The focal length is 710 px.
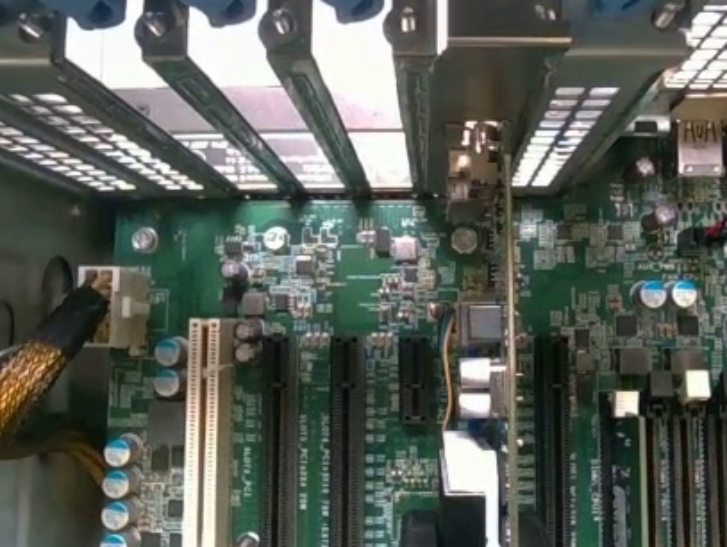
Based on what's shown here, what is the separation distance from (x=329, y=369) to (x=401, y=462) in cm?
3.5

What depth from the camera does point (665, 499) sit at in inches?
7.96

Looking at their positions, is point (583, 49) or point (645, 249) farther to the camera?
point (645, 249)

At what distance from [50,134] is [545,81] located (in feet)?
0.352

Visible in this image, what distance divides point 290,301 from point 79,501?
0.087 metres

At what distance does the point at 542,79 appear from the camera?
12.1cm

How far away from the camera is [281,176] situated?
0.202 metres

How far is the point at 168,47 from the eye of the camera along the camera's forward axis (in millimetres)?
117

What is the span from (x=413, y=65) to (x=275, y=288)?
0.117 meters

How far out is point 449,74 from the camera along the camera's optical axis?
0.120m

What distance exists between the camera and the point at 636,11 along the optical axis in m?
0.107

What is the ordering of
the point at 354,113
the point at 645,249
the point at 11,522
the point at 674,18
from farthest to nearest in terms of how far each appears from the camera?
1. the point at 645,249
2. the point at 11,522
3. the point at 354,113
4. the point at 674,18

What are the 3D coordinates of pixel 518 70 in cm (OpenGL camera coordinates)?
(2.6, 3.4, -11.7)

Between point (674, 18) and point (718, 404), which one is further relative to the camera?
point (718, 404)

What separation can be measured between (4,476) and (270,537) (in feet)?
0.245

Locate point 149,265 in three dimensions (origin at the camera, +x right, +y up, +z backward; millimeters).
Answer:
(-67, 3, -226)

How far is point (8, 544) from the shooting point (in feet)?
0.613

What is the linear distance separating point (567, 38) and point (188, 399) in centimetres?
15.1

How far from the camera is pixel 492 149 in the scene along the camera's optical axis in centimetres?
15.9

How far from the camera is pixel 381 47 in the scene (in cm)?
11.9

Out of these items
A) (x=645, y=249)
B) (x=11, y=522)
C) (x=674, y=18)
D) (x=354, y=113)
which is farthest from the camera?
(x=645, y=249)

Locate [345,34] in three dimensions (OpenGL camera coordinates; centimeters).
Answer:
(-0.3, 3.9, -11.5)
